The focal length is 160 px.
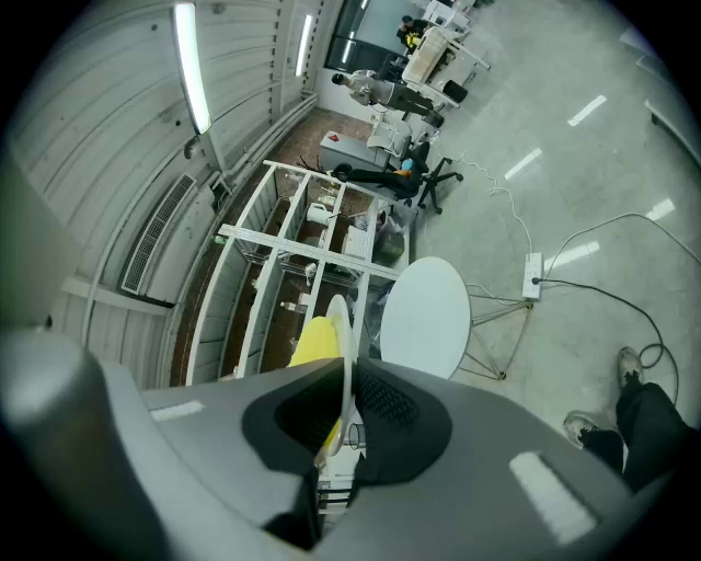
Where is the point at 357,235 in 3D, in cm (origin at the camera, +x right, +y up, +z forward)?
(4.6, 41.9, 160.0)

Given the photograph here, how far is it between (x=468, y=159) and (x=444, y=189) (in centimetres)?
38.6

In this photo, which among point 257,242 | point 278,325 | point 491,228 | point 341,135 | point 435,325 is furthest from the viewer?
point 341,135

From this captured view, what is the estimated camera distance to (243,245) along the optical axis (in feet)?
5.233

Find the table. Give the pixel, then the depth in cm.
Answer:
[427,317], 51.8 cm

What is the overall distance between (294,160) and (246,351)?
2.948m

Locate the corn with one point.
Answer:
(312, 343)

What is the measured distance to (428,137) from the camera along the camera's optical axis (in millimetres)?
1947

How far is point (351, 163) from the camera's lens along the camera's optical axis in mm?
2183

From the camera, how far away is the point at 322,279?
1943mm

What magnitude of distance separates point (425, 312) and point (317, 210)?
150.7cm

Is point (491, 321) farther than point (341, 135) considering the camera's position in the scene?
No

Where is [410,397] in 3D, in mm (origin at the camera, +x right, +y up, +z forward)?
(26, -55, 64)

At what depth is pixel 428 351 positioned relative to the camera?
1.512ft

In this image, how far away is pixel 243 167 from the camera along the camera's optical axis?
1858mm

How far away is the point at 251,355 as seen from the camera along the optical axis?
122.3 centimetres

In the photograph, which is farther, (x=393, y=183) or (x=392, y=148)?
(x=392, y=148)

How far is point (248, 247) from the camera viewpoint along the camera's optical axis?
1.655 metres

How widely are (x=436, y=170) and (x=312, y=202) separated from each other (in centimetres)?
163.1

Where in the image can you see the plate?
(348, 352)
